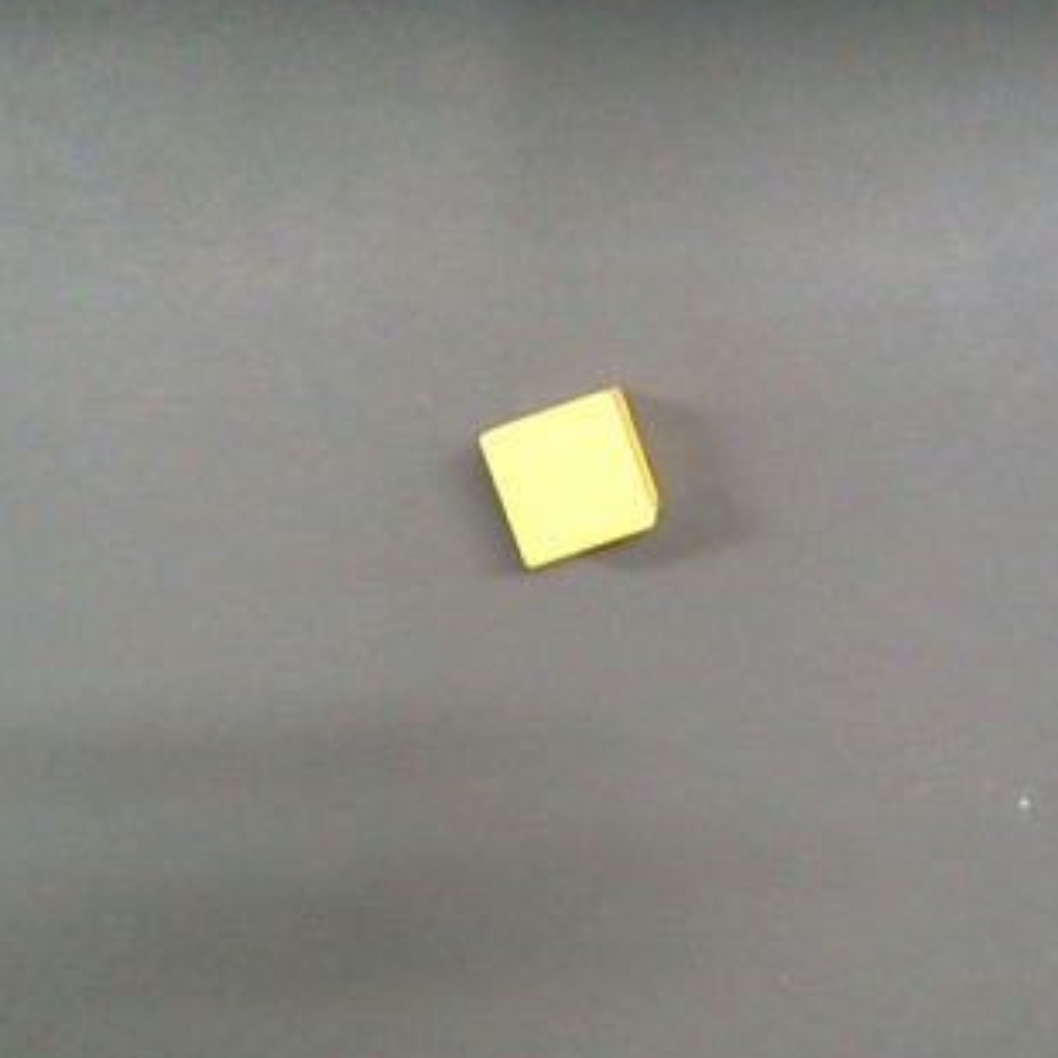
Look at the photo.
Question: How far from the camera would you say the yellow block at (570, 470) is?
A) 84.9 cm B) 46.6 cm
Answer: B) 46.6 cm

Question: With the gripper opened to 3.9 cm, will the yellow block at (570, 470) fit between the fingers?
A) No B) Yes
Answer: A) No

